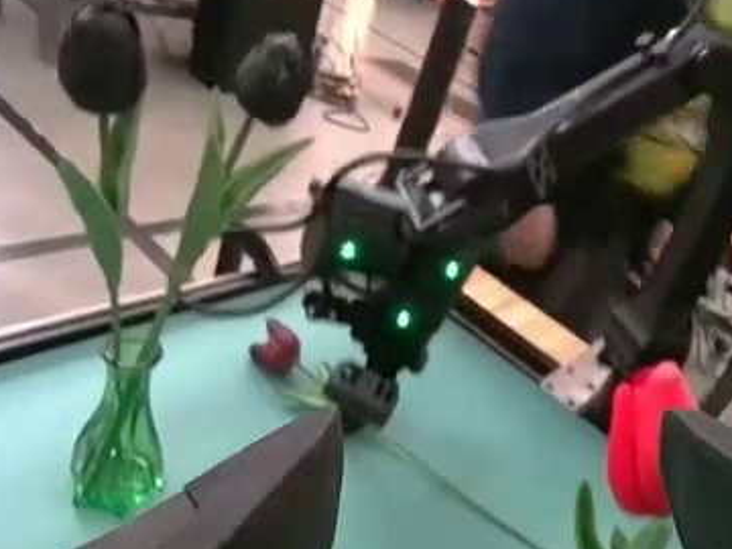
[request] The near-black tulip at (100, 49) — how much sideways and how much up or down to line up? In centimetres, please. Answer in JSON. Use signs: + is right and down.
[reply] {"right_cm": -15.3, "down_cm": -7.1}
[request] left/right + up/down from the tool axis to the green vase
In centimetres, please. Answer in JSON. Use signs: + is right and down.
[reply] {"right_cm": -23.8, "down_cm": 18.5}
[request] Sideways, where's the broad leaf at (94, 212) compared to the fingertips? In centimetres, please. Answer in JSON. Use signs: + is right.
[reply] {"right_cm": -18.6}
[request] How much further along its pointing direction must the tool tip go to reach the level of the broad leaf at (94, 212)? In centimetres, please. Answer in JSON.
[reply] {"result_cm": 22.6}
